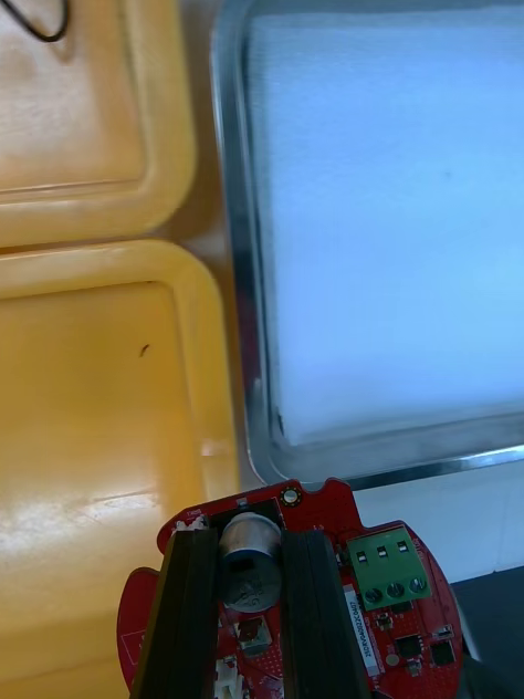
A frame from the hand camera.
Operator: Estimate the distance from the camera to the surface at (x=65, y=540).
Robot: ~26.3 centimeters
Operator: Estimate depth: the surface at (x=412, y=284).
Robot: ~24.6 centimeters
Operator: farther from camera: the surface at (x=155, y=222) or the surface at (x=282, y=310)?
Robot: the surface at (x=282, y=310)
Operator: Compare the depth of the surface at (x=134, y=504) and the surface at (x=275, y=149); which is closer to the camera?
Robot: the surface at (x=275, y=149)
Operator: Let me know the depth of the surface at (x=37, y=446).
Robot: ~23.9 centimeters
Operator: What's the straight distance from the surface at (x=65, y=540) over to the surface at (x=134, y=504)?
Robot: ~4.8 centimeters
